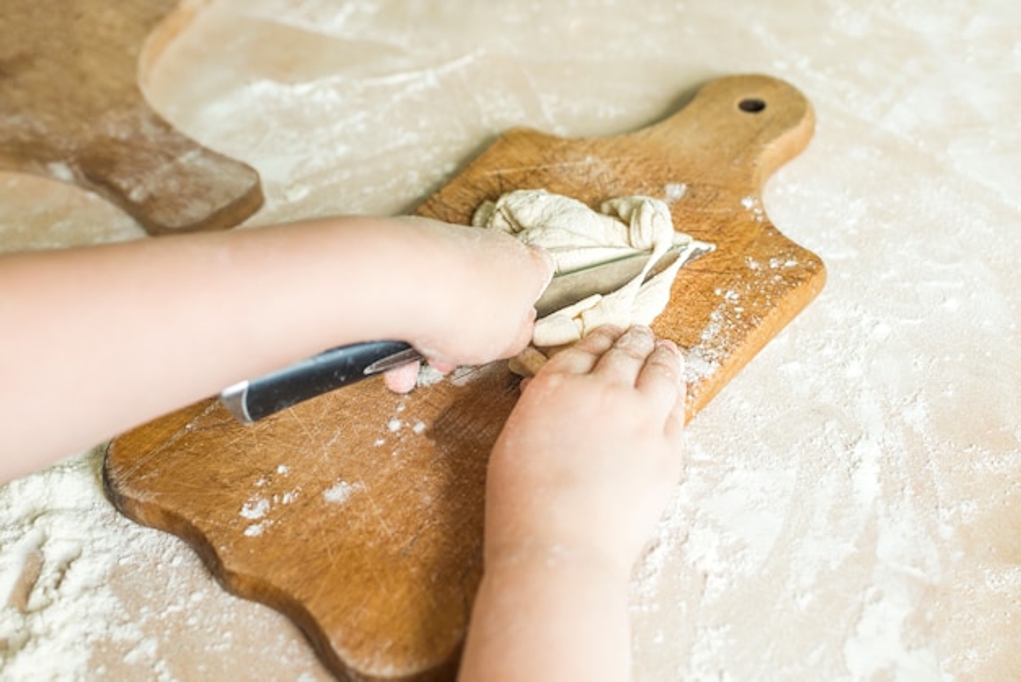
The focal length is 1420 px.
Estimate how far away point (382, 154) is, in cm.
81.4
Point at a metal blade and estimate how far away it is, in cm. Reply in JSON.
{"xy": [609, 276], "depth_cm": 65.5}
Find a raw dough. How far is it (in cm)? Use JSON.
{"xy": [591, 248], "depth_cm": 65.7}
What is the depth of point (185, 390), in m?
0.536
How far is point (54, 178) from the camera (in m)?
0.783
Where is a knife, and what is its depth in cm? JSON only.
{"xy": [397, 354], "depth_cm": 58.7}
